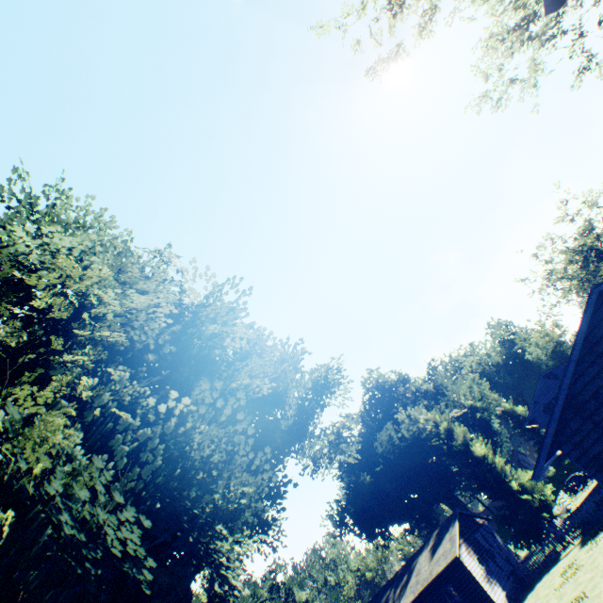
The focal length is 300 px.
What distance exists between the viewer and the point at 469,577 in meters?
23.4

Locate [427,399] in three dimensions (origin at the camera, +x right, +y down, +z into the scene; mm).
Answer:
(20977, 16263, 50281)

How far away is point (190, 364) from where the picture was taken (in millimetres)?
23781

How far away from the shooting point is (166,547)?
16234 millimetres

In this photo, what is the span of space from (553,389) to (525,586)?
20480 mm

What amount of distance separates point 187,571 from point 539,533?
3135cm

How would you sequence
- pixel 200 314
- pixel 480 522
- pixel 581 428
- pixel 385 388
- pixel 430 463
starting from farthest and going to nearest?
pixel 385 388 → pixel 430 463 → pixel 480 522 → pixel 200 314 → pixel 581 428

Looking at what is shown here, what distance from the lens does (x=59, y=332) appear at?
46.5 feet

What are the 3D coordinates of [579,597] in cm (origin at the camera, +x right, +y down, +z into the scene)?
(1439, 1532, 1559)

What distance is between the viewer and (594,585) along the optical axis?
15.4m

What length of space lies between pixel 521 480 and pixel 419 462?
12176 mm

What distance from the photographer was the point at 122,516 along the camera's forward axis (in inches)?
381

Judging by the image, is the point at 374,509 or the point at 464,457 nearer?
the point at 464,457

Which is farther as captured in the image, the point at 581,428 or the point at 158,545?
the point at 158,545

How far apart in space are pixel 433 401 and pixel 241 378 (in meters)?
39.8

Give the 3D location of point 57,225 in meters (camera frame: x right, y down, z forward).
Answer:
(-16.16, -5.01, 19.92)

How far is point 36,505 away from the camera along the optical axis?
9.38 metres

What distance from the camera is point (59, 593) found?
33.4ft

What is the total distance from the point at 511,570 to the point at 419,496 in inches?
536

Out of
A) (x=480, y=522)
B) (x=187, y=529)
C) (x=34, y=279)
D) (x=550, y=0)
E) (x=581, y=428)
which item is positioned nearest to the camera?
(x=550, y=0)

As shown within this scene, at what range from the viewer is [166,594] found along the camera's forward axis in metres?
18.2

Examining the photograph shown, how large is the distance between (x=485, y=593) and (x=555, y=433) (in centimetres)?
2177

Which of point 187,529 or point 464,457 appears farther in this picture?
point 464,457
